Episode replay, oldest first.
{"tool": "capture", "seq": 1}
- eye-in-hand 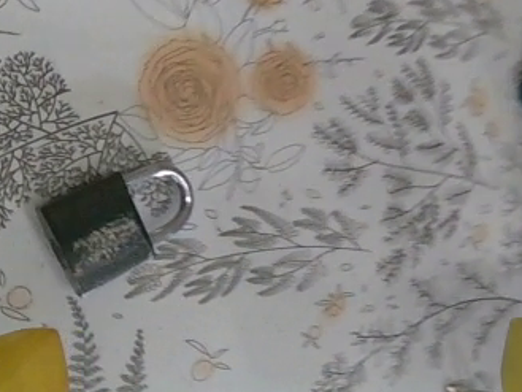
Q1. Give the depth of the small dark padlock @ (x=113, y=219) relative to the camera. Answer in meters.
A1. Approx. 0.203 m

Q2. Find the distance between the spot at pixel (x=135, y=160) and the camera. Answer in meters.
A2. Approx. 0.220 m

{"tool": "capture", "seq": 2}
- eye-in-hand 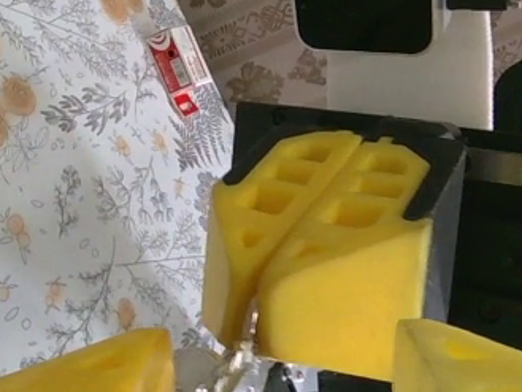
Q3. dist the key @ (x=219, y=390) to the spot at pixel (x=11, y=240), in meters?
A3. Approx. 0.288 m

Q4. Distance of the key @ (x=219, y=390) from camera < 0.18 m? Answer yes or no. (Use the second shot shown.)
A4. Yes

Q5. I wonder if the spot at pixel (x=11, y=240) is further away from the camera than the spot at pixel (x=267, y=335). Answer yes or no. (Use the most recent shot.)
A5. Yes

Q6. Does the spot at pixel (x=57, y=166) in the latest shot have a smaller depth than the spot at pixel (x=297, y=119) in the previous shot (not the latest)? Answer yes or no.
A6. No

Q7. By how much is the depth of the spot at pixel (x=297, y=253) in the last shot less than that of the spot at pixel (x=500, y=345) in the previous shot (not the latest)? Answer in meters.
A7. 0.214 m

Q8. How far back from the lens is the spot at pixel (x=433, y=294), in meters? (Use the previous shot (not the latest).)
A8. Approx. 0.302 m

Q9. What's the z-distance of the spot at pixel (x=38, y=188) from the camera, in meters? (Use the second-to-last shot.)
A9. Approx. 0.203 m

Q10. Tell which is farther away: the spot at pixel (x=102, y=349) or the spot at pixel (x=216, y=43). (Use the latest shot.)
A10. The spot at pixel (x=216, y=43)

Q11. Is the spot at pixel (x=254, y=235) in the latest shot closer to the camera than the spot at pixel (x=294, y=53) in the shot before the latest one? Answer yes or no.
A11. Yes

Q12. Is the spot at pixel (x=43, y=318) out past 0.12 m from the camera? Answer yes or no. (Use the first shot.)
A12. Yes

